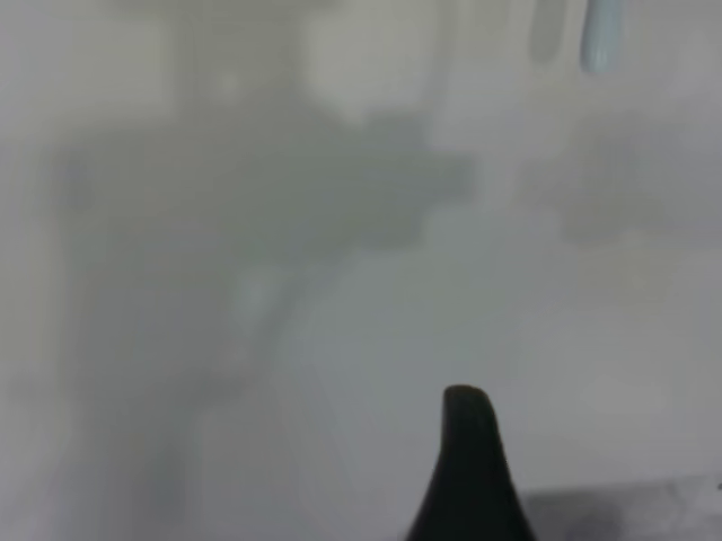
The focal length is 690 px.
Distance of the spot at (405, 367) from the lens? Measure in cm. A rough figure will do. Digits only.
33
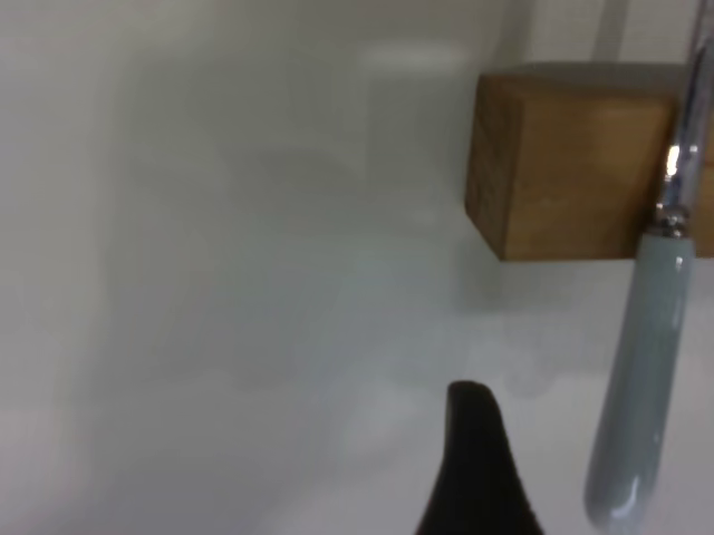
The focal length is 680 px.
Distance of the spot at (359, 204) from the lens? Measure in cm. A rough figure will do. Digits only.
16
